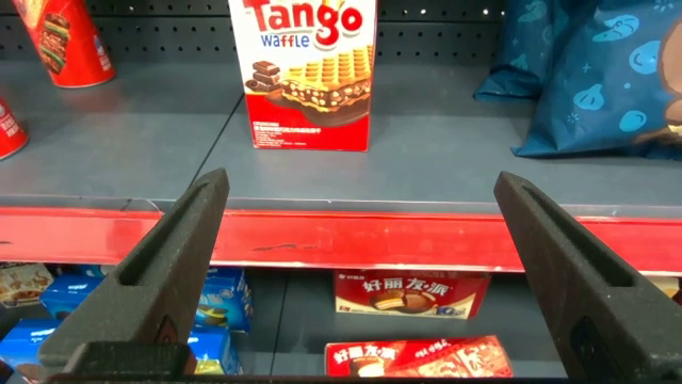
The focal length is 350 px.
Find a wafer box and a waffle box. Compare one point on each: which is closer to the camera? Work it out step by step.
Wafer box: pixel (470, 356), depth ≈ 50.1 cm
Waffle box: pixel (434, 293), depth ≈ 62.3 cm
Comparison: 50.1 < 62.3
Closer to the camera: wafer box
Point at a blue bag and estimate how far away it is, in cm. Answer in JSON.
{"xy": [610, 107], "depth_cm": 26.5}
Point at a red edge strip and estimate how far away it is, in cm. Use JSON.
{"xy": [304, 239], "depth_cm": 26.8}
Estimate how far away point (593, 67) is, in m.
0.27
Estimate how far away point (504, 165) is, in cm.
29.3
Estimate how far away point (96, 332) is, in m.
0.06
